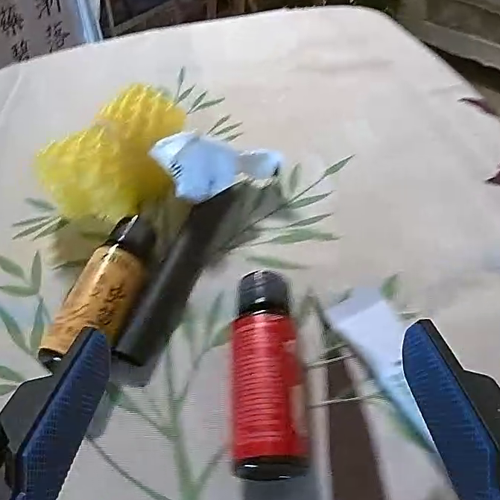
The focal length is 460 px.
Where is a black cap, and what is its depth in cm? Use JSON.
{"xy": [263, 290], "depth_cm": 15.7}
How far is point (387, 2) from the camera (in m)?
1.359
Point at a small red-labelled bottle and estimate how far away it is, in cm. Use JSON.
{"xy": [271, 448], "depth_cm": 11.6}
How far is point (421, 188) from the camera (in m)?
0.215
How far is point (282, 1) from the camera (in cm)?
130.5
